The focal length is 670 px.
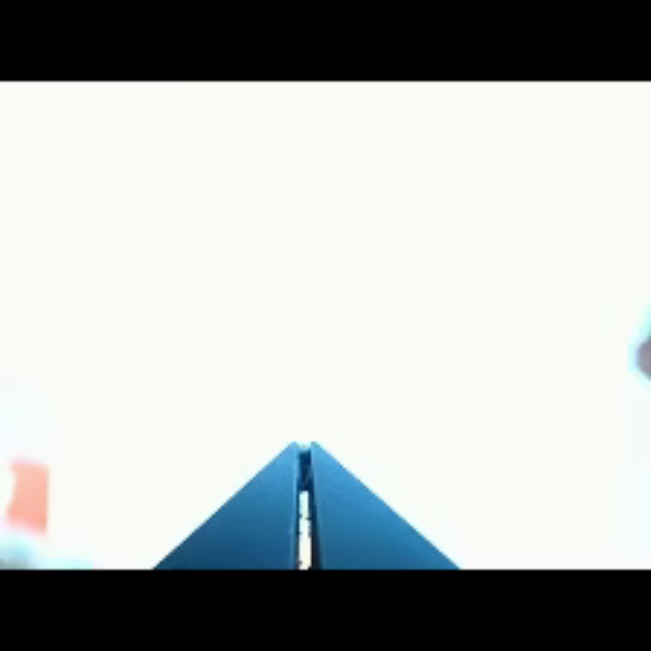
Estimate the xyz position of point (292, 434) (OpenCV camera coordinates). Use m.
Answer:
(0.006, 0.048, 0.440)

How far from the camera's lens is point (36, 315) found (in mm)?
458

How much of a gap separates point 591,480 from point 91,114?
1.264 feet

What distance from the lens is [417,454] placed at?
416mm

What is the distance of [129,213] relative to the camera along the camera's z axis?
0.442m

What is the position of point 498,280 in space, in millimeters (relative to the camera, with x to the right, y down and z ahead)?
(123, -47, 381)

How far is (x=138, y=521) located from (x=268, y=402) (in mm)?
125

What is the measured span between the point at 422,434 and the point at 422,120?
185 mm

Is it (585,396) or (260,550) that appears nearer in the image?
(260,550)

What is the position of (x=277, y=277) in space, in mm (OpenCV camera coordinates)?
(-3, -53, 419)

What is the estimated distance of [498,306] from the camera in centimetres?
38.4

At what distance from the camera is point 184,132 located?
42.3cm

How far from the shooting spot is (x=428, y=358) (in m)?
0.400

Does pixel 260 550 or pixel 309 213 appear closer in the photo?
pixel 260 550

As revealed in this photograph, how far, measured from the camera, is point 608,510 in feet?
1.267

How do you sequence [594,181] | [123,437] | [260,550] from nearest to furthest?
[260,550] → [594,181] → [123,437]

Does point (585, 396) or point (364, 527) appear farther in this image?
point (585, 396)

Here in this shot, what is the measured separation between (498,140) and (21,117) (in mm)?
308

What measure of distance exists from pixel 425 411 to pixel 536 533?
0.098 m

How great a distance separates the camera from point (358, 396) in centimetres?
41.9

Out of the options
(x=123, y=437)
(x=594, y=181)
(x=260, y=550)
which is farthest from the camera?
(x=123, y=437)

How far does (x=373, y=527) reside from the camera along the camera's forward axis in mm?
117

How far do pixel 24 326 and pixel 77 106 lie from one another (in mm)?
152
